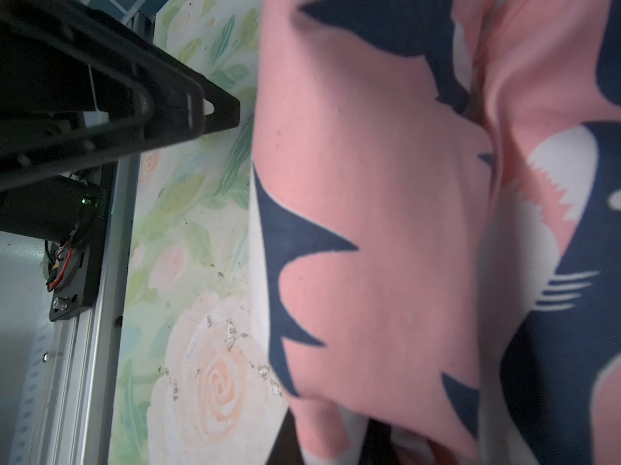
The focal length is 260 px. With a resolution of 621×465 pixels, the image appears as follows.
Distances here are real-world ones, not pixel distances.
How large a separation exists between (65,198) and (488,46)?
0.347 m

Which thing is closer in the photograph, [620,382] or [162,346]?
[620,382]

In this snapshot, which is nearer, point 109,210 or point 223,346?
point 223,346

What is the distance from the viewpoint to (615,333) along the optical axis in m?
0.059

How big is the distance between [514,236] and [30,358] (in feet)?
1.449

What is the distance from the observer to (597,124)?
0.068 m

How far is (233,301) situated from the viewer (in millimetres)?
160

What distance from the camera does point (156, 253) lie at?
8.61 inches

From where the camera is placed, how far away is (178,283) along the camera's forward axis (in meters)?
0.193

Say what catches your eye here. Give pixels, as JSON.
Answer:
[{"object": "fabric", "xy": [392, 242]}]

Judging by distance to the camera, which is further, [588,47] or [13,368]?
[13,368]

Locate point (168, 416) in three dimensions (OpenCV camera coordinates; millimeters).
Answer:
(-88, 107, 164)

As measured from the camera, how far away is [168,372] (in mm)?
175

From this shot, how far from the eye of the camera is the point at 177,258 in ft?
0.660

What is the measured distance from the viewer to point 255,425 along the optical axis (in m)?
0.130

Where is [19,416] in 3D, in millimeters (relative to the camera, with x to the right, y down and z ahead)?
(-290, 172, 271)

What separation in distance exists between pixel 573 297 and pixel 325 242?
2.62 inches
